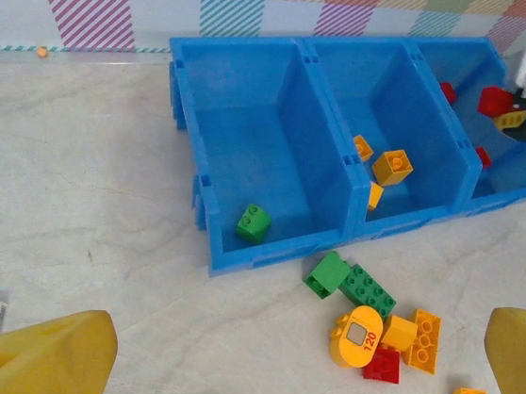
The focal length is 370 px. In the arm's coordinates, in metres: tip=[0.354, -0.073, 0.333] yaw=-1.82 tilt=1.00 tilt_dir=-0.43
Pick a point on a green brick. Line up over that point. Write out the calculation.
Green brick: at (332, 270)
Where the gripper would land: (208, 383)
Gap right in the picture ≈ 0.118 m
Gap up in the picture ≈ 0.109 m
Picture right, in the arm's axes = (cos(yaw), sin(yaw)) = (cos(-1.82), sin(-1.82)) = (-0.247, -0.969)
Picture up, in the arm's axes = (-sin(yaw), cos(yaw)) = (0.969, -0.247)
Move = gap right × picture right + gap up × picture up = 0.118 × (-0.247, -0.969) + 0.109 × (0.969, -0.247) = (0.076, -0.141) m
New position = tip + move = (0.354, -0.073) + (0.076, -0.141) = (0.430, -0.214) m
Distance to move = √(0.076² + (-0.141)²) = 0.160 m
Lined up already (within 0.02 m)? 0.160 ≥ 0.02, so no
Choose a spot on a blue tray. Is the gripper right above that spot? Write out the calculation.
Blue tray: at (271, 108)
Where the gripper would land: (208, 383)
Gap right in the picture ≈ 0.046 m
Gap up in the picture ≈ 0.337 m
Picture right, in the arm's axes = (cos(yaw), sin(yaw)) = (cos(-1.82), sin(-1.82)) = (-0.247, -0.969)
Picture up, in the arm's axes = (-sin(yaw), cos(yaw)) = (0.969, -0.247)
Move = gap right × picture right + gap up × picture up = 0.046 × (-0.247, -0.969) + 0.337 × (0.969, -0.247) = (0.315, -0.128) m
New position = tip + move = (0.354, -0.073) + (0.315, -0.128) = (0.669, -0.201) m
Distance to move = √(0.315² + (-0.128)²) = 0.340 m
Lined up (within 0.02 m)? 0.340 ≥ 0.02, so no
